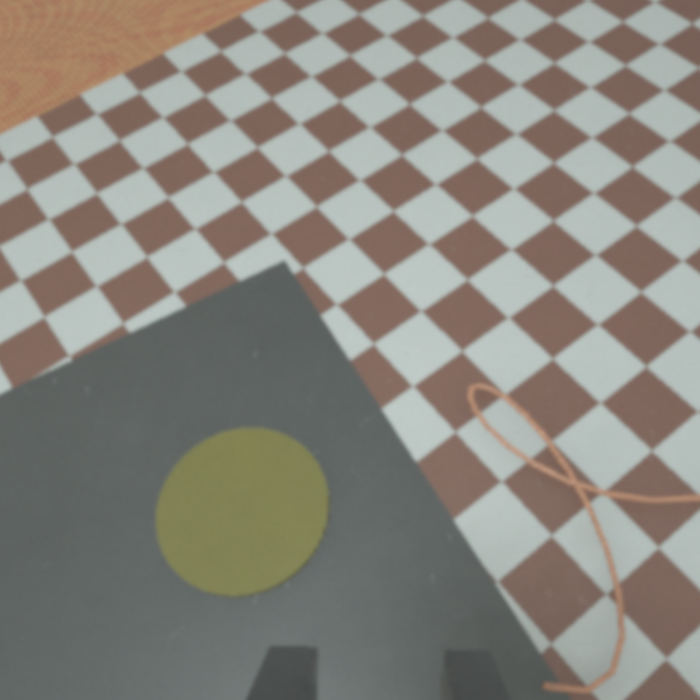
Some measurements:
**how far ahead along the gripper direction is the coaster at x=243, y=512
(in cm) No need to be exact. Tell me briefly.**
Something like 21 centimetres.

**Please say whether the coaster lies to the right of the robot's hand.**
no

**With 9 centimetres more along my pointing direction, would I still be short of point x=685, y=564?**
yes

